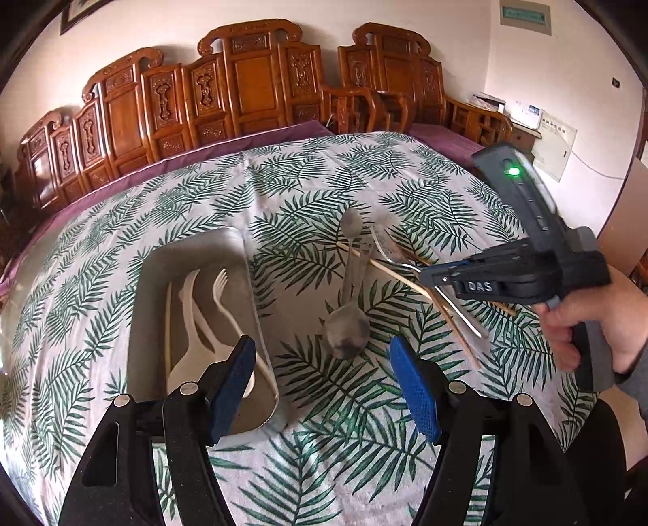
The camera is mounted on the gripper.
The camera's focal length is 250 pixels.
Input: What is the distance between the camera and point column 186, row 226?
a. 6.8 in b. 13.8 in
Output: b.
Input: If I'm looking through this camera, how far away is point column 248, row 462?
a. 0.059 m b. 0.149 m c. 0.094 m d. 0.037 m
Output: b.
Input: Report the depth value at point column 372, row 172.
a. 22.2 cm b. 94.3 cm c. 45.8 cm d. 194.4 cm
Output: c.
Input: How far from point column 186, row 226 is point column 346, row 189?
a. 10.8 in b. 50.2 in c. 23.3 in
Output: a.
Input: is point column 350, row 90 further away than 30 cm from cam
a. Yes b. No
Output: a.
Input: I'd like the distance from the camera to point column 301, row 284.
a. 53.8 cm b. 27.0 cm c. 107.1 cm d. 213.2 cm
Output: b.
